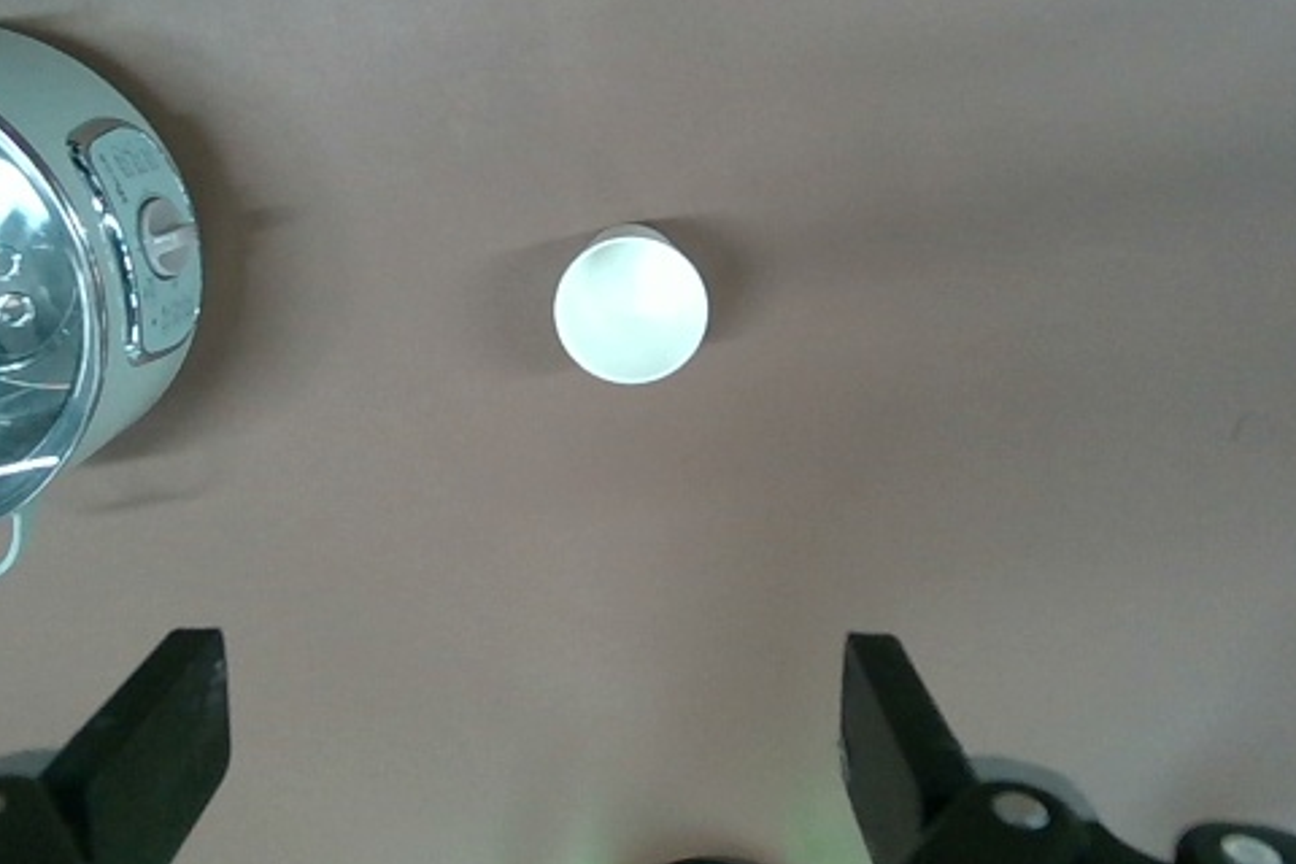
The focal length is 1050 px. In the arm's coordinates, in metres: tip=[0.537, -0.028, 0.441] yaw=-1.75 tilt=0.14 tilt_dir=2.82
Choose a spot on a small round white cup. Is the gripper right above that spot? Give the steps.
Small round white cup: at (630, 298)
Where the gripper would land: (593, 251)
Gap right in the image ≈ 0.018 m
Gap up in the image ≈ -0.024 m
Image right, in the arm's axes = (cos(yaw), sin(yaw)) = (cos(-1.75), sin(-1.75)) = (-0.178, -0.984)
Image up, in the arm's axes = (-sin(yaw), cos(yaw)) = (0.984, -0.178)
Move = gap right × image right + gap up × image up = 0.018 × (-0.178, -0.984) + (-0.024) × (0.984, -0.178) = (-0.027, -0.013) m
Goal = tip + move = (0.537, -0.028) + (-0.027, -0.013) = (0.510, -0.041) m
Distance to move = √((-0.027)² + (-0.013)²) = 0.030 m
Lined up (within 0.02 m)? 0.030 ≥ 0.02, so no
